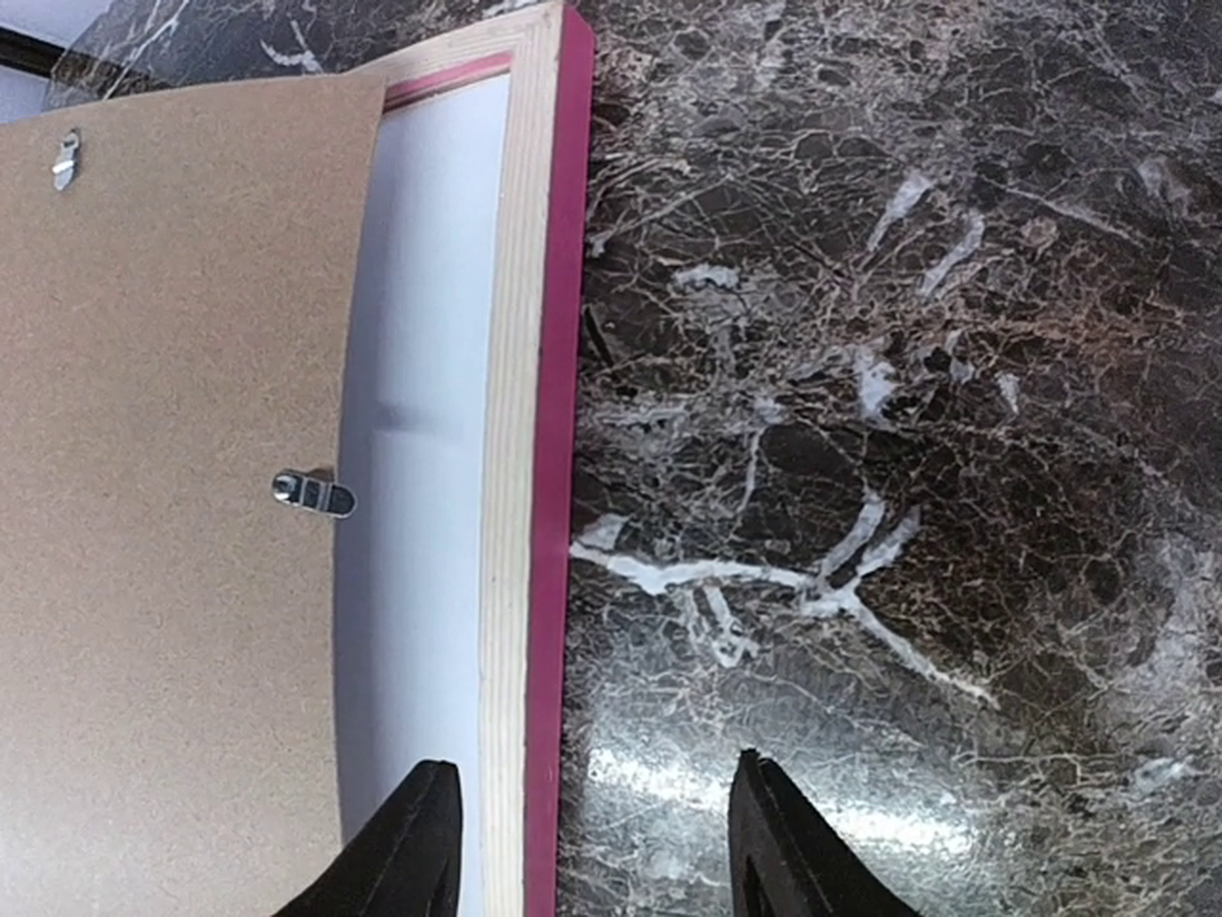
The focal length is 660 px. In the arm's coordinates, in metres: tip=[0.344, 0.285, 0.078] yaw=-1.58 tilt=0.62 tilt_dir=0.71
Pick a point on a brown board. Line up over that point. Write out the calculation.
Brown board: at (176, 287)
Spot straight below the gripper: (711, 674)
Gap right in the image ~ -0.127 m
Gap up in the image ~ 0.101 m
Image right, in the arm's axes = (cos(yaw), sin(yaw)) = (cos(-1.58), sin(-1.58)) = (-0.009, -1.000)
Image up, in the arm's axes = (-sin(yaw), cos(yaw)) = (1.000, -0.009)
Move = gap right * image right + gap up * image up = -0.127 * (-0.009, -1.000) + 0.101 * (1.000, -0.009) = (0.102, 0.126) m
Target = tip + move = (0.344, 0.285) + (0.102, 0.126) = (0.446, 0.411) m
Distance to move = sqrt(0.102**2 + 0.126**2) = 0.162 m
Lined up before the move (within 0.02 m)? 0.162 >= 0.02, so no
